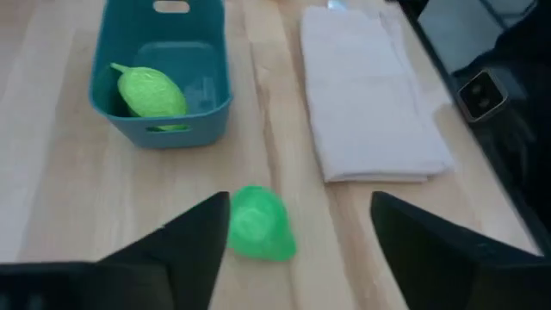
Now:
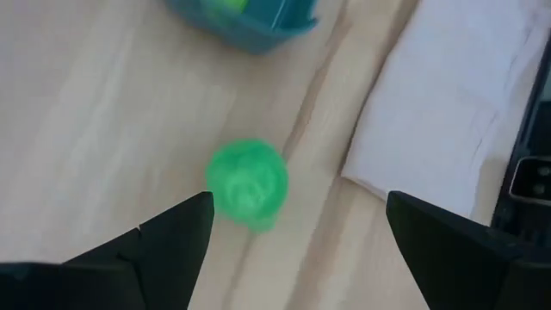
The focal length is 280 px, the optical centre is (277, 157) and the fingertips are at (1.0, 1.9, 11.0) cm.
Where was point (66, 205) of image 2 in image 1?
out of view
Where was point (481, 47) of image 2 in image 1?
[362, 49]
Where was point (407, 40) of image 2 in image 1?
[310, 73]
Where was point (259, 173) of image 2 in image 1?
[253, 202]
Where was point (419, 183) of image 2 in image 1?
[392, 153]
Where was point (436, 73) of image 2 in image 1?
[345, 79]
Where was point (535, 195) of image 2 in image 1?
[484, 109]
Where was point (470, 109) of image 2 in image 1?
[388, 87]
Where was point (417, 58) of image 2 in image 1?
[325, 78]
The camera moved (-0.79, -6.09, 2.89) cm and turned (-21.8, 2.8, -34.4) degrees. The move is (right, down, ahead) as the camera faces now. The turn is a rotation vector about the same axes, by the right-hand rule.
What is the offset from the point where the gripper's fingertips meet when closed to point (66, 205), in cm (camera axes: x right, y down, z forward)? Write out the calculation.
Match in image 1: out of view, so can't triangulate
Depth: about 15.6 cm
Right of the camera = (x - centre x) * depth / focal length = (66 - 277) * 15.6 / 280 = -11.8 cm
Down from the camera = (y - centre y) * depth / focal length = (205 - 157) * 15.6 / 280 = 2.7 cm
From the fingertips = (right, down, depth) - fingertips = (-11.8, 2.7, 15.6) - (1.0, 1.9, 11.0) = (-12.8, 0.8, 4.6) cm
Between the fingers? no
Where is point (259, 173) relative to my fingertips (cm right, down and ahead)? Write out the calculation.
Match in image 1: (253, 202)
Lens distortion: small
With the camera's turn undone = (253, 202) rotated by (21.8, -2.8, 34.4) degrees = (249, 74)
Disparity in y = 74 - 173 = -99 px
Pixels from centre = 74 - 157 = -83 px
Depth = (focal length * move down - pixels from centre * move ahead) / disparity = (280 * (-6.09) - (-83) * 2.89) / (-99) = (-1705.2 - (-239.87)) / (-99) = -1465.33 / (-99) = 14.8 cm
Right of the camera = (x - centre x) * depth / focal length = (259 - 277) * 14.8 / 280 = -1.0 cm
Down from the camera = (y - centre y) * depth / focal length = (173 - 157) * 14.8 / 280 = 0.8 cm
From the fingertips = (right, down, depth) - fingertips = (-1.0, 0.8, 14.8) - (1.0, 1.9, 11.0) = (-2.0, -1.1, 3.8) cm
Between the fingers? no
